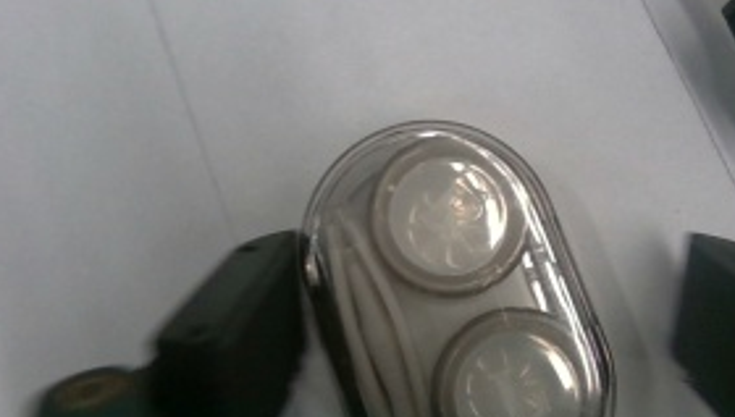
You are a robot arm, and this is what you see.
**Give me the range from the camera to the point at (59, 342).
a: 11.2 cm
b: 5.1 cm
c: 2.3 cm
d: 24.4 cm**
a

**is the point at (434, 295) more distant from the lens than the point at (187, 368)
a: No
b: Yes**
b

**What's the camera's distance to the point at (250, 279)?
a: 11.9 cm
b: 4.9 cm
c: 3.2 cm
d: 7.6 cm**
d

**What's the distance from my viewpoint to the point at (681, 355)?
a: 6.0 cm
b: 8.8 cm**
b

**Taking 16 cm as the threshold, is the point at (297, 378) beyond it from the camera?
a: No
b: Yes**
a

**How far from the point at (59, 342) is the point at (678, 208)?
a: 41.5 cm
b: 11.9 cm
c: 22.2 cm
d: 6.3 cm**
b

**Depth of the point at (678, 208) from the viewer?
a: 17.0 cm
b: 10.2 cm**
b

**Straight-line distance, the point at (297, 378) to the point at (187, 368)?
a: 2.6 cm
b: 4.5 cm**
b

